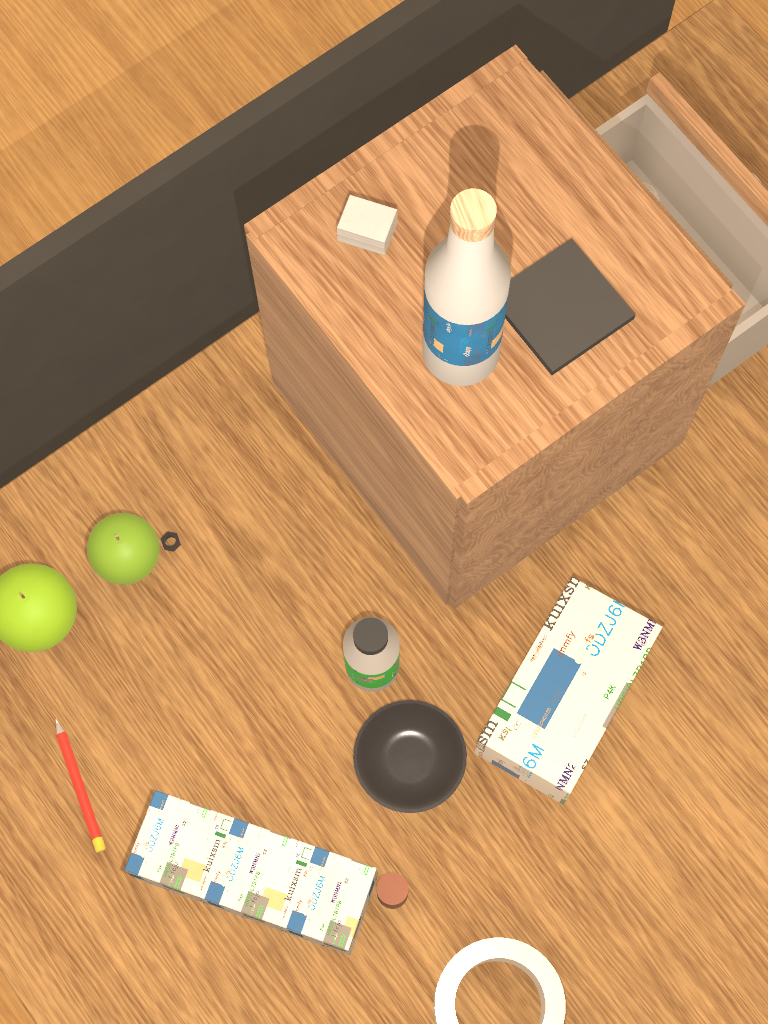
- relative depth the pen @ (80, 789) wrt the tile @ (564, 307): 20 centimetres
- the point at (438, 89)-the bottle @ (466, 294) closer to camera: The bottle @ (466, 294)
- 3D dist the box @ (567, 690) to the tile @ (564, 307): 36 centimetres
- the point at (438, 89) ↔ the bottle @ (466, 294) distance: 59 centimetres
